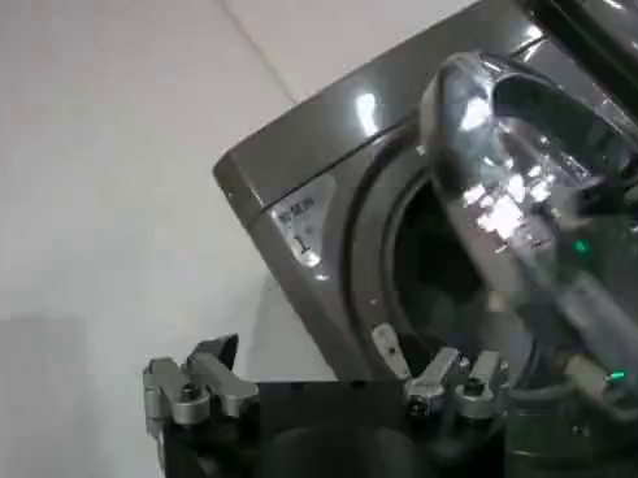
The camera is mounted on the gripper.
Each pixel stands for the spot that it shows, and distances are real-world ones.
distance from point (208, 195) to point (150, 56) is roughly 0.6 m
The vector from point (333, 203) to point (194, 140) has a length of 1.0 m.
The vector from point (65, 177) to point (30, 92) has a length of 0.4 m.
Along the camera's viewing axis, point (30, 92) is 1.6 m out.
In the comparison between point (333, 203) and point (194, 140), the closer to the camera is point (333, 203).
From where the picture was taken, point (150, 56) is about 1.7 m away.
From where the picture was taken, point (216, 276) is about 1.4 m away.
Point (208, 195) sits 1.5 m from the camera.
